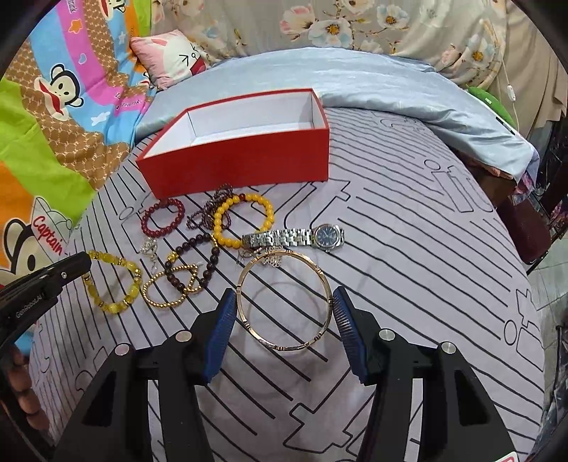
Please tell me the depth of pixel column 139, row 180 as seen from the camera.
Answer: The camera is 0.304 m from pixel column 139, row 180.
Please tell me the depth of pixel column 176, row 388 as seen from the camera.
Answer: The camera is 0.048 m from pixel column 176, row 388.
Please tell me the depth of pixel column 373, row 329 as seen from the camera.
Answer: The camera is 0.080 m from pixel column 373, row 329.
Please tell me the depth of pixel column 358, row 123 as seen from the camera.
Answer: The camera is 0.334 m from pixel column 358, row 123.
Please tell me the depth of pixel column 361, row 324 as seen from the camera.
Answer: The camera is 0.083 m from pixel column 361, row 324.
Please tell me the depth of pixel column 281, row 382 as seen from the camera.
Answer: The camera is 0.129 m from pixel column 281, row 382.
